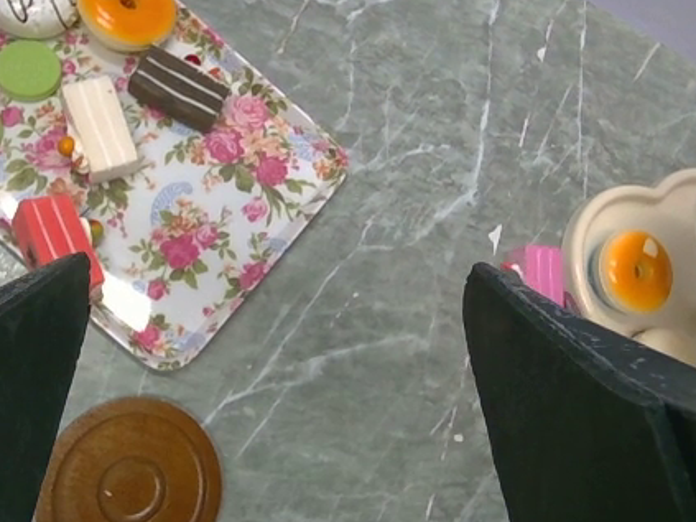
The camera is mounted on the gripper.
Give the sideways direction in the photo in which the orange doughnut at (129, 10) must be moved to align with the gripper.
=> right
Looking at the image, is the floral tray at (216, 205) to the left or to the right of the gripper's fingertips?
=> left
is the robot hand on the right or left of the chocolate slice at (165, 81) in this shot?
=> right
Compared to the orange doughnut at (129, 10), which way vertically is the floral tray at (216, 205) in the image, down or up?
=> down
If the floral tray at (216, 205) is your reference, is the chocolate slice at (165, 81) up or down in this image?
=> up
